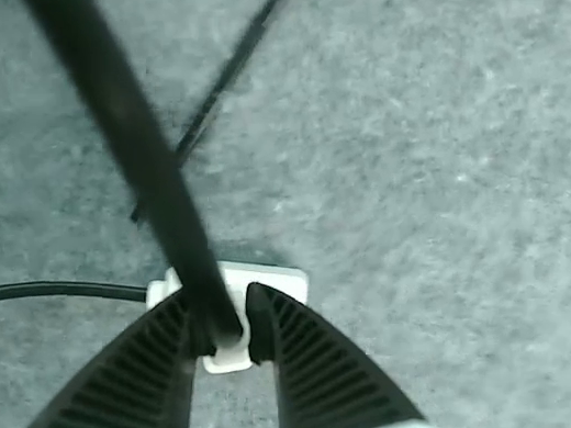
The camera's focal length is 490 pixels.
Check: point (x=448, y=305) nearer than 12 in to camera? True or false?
true

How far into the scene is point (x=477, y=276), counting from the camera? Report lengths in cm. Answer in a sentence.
Point (x=477, y=276) appears at a camera distance of 17.9 cm.

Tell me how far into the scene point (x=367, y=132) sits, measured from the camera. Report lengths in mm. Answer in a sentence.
From the viewpoint of this photo, point (x=367, y=132) is 176 mm away.

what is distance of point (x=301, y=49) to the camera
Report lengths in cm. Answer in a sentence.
The camera sees point (x=301, y=49) at a depth of 17.6 cm.

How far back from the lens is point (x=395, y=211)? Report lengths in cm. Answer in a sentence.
Point (x=395, y=211) appears at a camera distance of 17.8 cm.

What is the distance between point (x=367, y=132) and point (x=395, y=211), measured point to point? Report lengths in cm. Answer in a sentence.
The vector from point (x=367, y=132) to point (x=395, y=211) has a length of 3.0 cm.

